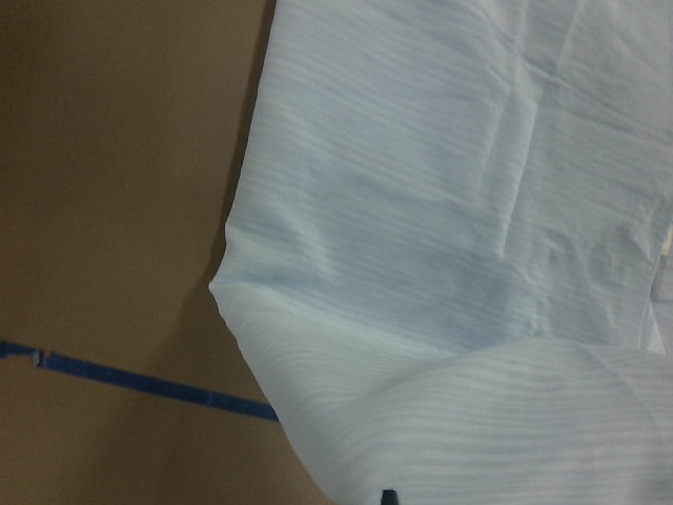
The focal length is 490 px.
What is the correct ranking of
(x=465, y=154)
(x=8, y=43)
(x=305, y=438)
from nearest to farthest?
(x=305, y=438) < (x=8, y=43) < (x=465, y=154)

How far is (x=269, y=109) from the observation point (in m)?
0.31

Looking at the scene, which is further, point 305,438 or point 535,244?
point 535,244

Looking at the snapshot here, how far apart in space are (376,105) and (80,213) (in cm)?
19.8

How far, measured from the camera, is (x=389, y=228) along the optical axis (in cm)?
33.4

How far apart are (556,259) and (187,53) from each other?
30.0cm

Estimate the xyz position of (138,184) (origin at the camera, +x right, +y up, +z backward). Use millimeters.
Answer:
(-119, 42, -293)

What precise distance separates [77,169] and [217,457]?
19.6 cm

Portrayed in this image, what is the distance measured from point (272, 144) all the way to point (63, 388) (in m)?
0.19

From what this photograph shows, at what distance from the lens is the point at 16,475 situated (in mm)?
280

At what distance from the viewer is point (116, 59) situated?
0.29 metres

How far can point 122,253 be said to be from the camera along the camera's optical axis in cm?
29.1

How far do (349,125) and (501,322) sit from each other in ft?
0.59

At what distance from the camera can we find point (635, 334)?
0.40m

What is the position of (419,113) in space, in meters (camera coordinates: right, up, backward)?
(0.057, 0.100, -0.342)

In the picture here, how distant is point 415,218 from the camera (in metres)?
0.34

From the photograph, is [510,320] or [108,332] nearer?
[108,332]

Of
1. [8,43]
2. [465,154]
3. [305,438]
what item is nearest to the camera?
[305,438]

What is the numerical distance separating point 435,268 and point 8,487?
294 mm

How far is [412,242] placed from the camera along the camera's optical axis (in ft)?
1.11

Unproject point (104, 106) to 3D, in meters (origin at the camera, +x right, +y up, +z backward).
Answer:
(-0.137, 0.088, -0.289)

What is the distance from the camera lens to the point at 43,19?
0.912 feet
